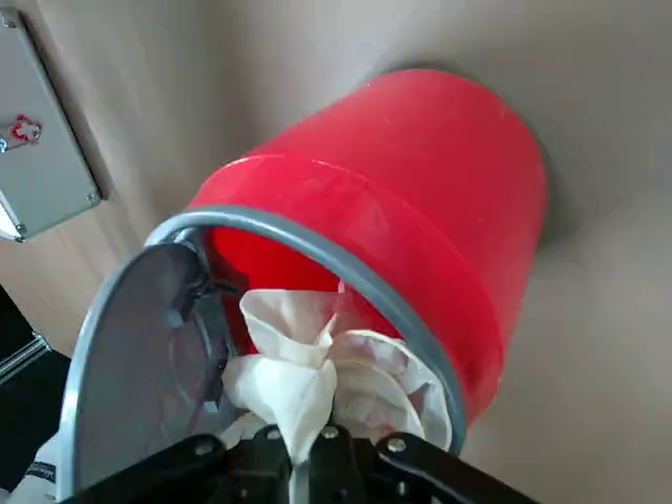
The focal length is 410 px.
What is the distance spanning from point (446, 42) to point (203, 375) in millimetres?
256

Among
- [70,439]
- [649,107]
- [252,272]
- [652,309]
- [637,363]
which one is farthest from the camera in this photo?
[637,363]

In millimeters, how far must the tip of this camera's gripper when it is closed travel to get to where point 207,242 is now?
84

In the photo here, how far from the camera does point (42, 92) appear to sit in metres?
0.49

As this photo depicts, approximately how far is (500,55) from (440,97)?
71 millimetres

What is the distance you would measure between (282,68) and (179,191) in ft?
0.76

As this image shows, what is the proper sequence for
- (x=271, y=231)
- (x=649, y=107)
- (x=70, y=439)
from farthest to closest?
(x=649, y=107) > (x=271, y=231) > (x=70, y=439)

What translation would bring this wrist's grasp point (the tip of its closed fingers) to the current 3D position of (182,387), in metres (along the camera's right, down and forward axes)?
(-0.060, 0.004, 0.022)

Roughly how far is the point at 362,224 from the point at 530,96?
0.20 meters

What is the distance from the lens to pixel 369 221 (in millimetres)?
143

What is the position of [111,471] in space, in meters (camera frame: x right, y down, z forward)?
(-0.068, 0.066, 0.121)

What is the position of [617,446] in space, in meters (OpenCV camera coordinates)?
(0.269, 0.185, 0.386)

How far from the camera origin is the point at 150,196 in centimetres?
53.4

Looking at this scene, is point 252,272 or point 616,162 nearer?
point 252,272

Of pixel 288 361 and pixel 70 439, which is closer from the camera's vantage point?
pixel 70 439

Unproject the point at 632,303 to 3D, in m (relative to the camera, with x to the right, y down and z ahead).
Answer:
(0.224, 0.038, 0.306)

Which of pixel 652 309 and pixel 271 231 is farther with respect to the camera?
pixel 652 309

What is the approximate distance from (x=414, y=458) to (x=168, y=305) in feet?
0.39

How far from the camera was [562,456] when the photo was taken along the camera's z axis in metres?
0.43

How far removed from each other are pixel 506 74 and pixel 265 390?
0.25m

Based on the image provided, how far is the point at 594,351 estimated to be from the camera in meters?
0.34

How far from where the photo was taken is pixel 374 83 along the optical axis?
27.7cm

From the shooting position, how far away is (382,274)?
13.3cm

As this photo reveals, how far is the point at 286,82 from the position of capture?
34.7cm

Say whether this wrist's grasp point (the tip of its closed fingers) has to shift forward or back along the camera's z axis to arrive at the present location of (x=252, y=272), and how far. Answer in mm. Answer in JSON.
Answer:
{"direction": "forward", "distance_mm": 46}

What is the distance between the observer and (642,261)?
11.30 inches

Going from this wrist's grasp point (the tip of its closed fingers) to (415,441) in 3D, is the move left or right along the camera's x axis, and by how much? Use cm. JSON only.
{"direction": "right", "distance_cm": 2.8}
